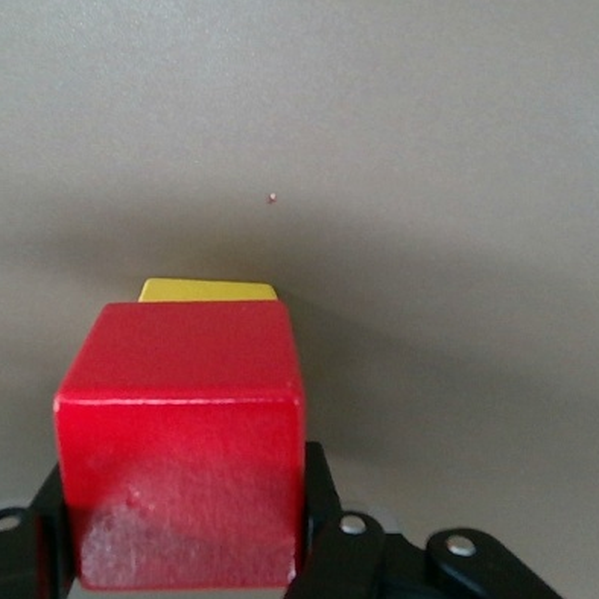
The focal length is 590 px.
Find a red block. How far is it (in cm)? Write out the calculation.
Pixel: (183, 400)
Edges: (60, 447), (303, 443)
Span in the image = √((303 - 60)² + (447 - 443)²) = 243 px
True span ≈ 4.9 cm
Distance = focal length · true span / span in the image = 590 · 4.9 / 243 = 11.9 cm
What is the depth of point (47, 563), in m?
0.118
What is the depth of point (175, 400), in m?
0.116
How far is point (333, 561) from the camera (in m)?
0.101
